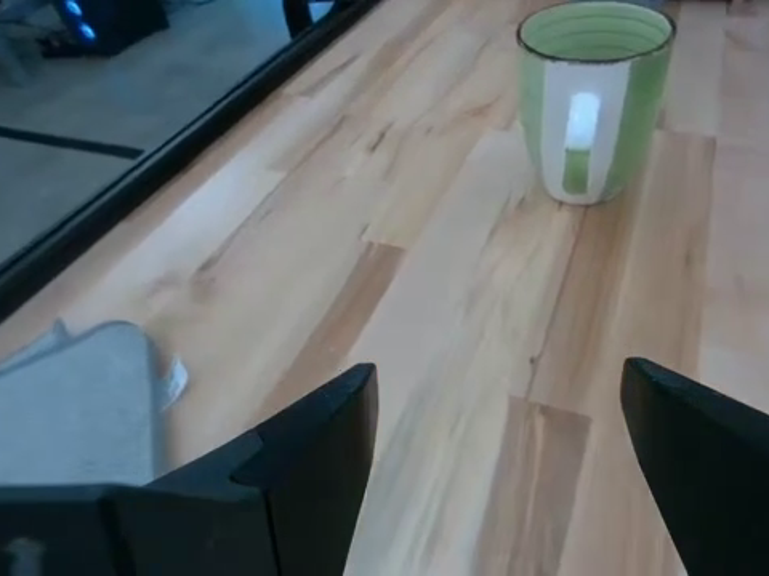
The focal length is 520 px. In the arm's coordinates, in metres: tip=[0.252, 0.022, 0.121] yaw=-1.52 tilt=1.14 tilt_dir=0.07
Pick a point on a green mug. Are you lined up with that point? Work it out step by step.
Green mug: at (591, 96)
Where the gripper would land if it went straight down: below the picture
Offset right in the picture ≈ 0.064 m
Offset up in the picture ≈ 0.203 m
Picture right, in the arm's axes = (cos(yaw), sin(yaw)) = (cos(-1.52), sin(-1.52)) = (0.051, -0.999)
Picture up, in the arm's axes = (-sin(yaw), cos(yaw)) = (0.999, 0.051)
Move = offset right × picture right + offset up × picture up = 0.064 × (0.051, -0.999) + 0.203 × (0.999, 0.051) = (0.206, -0.054) m
Goal = tip + move = (0.252, 0.022) + (0.206, -0.054) = (0.458, -0.032) m
Length of the move = √(0.206² + (-0.054)²) = 0.213 m
Lined up (within 0.02 m)? 0.213 ≥ 0.02, so no
